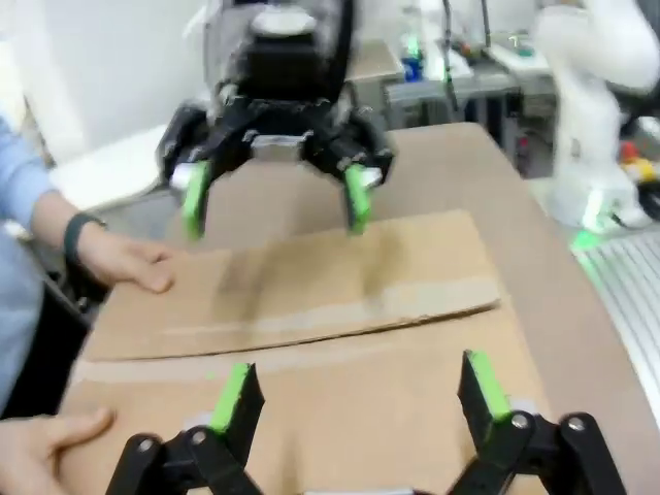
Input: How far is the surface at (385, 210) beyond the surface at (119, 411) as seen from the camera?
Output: 29.7 cm
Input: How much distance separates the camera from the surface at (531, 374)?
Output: 18.4 cm
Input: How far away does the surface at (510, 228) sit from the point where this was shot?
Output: 43.8 cm
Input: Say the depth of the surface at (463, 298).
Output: 23.9 cm
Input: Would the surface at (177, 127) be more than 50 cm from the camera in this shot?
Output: no
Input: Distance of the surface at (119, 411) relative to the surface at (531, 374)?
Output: 27.2 cm
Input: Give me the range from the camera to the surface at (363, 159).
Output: 23.2 cm
